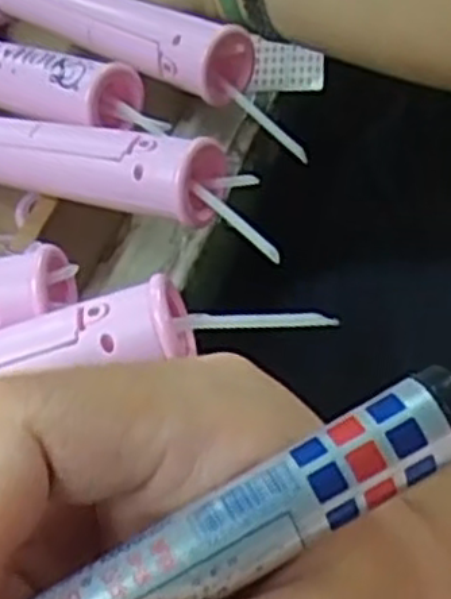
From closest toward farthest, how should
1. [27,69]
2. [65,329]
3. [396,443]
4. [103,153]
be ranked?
1. [396,443]
2. [65,329]
3. [103,153]
4. [27,69]

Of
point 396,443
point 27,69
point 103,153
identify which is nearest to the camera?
point 396,443

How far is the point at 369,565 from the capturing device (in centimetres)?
15.1

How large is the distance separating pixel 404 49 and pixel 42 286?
0.670 ft

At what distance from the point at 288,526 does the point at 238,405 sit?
2.2cm

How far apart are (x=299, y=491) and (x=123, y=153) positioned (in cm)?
26.9

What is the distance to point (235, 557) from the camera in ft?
0.449

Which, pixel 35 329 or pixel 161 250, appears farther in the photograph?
pixel 161 250

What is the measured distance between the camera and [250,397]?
6.02 inches

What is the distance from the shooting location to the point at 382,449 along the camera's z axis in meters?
0.141

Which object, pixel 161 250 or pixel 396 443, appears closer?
pixel 396 443

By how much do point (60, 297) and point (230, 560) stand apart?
0.792 ft

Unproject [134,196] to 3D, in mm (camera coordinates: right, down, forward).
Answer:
(-38, -43, 385)

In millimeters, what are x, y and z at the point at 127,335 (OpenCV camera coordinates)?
(-33, 12, 314)

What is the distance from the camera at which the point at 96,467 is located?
139mm

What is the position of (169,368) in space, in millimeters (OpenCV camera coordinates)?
(-9, 11, 150)

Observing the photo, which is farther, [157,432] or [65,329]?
[65,329]

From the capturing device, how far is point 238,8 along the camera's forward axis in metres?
0.498

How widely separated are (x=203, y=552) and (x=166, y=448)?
0.017m

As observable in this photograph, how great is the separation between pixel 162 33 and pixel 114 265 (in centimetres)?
11.8

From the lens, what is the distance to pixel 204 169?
388mm

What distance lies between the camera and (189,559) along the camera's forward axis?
0.136m

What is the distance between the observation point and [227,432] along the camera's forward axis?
14.7 cm
